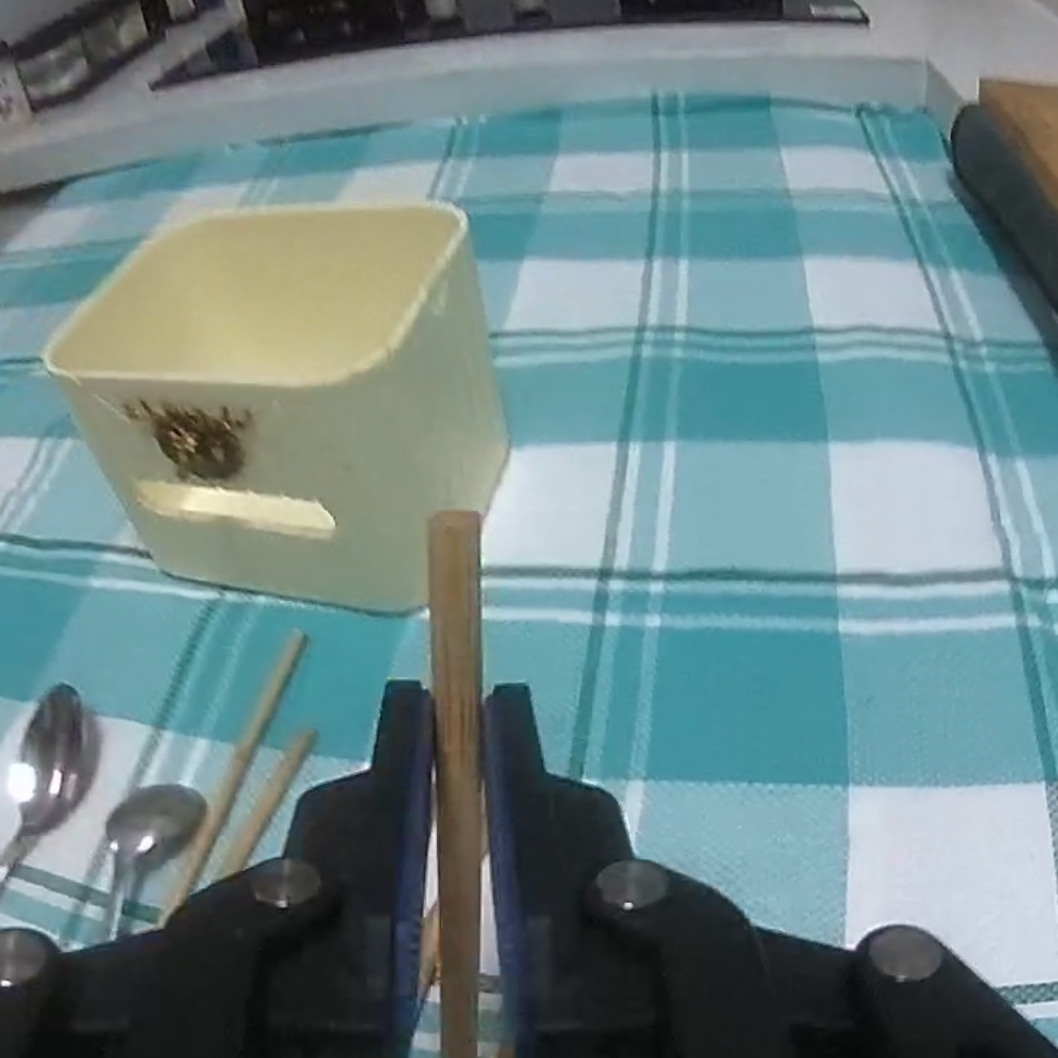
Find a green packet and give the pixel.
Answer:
This image doesn't seem to have a green packet in it.
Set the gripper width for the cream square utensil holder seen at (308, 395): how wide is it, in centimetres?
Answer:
Maybe 18.3 cm.
